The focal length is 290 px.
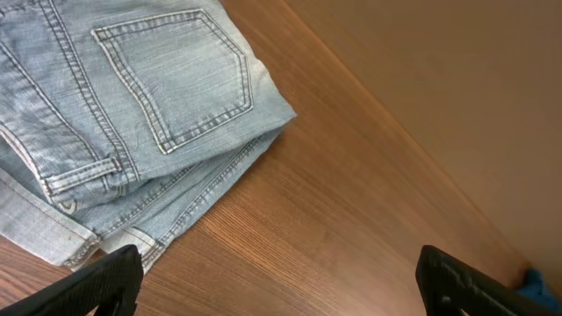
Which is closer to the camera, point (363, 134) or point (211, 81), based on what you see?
point (211, 81)

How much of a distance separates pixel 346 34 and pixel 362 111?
0.136 meters

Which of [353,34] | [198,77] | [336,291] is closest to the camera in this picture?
[198,77]

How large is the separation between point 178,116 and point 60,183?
10.9 cm

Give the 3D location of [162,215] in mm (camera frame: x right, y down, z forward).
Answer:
(-125, 59, 298)

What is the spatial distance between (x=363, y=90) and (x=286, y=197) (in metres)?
0.267

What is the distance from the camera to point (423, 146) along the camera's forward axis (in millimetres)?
588

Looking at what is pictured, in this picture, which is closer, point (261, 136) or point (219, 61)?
point (219, 61)

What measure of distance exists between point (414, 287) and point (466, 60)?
385 millimetres

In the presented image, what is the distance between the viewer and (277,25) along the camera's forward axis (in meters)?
0.460

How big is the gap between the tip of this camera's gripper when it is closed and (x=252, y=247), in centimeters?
28.3

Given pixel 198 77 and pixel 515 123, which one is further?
pixel 515 123

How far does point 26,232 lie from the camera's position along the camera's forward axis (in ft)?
0.805

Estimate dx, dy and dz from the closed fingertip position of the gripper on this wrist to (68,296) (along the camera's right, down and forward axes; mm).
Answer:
(-47, -3, -32)

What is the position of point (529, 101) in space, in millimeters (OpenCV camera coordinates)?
(360, -84, 412)

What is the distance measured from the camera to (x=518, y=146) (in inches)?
18.90

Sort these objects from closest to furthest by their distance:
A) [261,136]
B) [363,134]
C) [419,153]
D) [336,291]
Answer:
[261,136], [336,291], [363,134], [419,153]

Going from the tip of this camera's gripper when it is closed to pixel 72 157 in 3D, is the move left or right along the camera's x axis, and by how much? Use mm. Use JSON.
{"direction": "left", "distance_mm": 166}

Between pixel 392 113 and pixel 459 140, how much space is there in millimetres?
131

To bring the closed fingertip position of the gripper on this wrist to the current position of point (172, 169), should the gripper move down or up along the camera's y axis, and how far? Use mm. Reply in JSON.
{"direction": "up", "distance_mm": 24}

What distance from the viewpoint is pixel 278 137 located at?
0.419m

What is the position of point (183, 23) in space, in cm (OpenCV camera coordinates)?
(-10.1, -13.8, 28.8)

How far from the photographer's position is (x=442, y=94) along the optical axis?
1.549 ft

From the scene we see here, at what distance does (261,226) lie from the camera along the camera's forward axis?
37.7cm

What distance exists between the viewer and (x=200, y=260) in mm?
330

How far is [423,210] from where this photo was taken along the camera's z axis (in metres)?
0.557

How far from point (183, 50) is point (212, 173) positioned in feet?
0.436
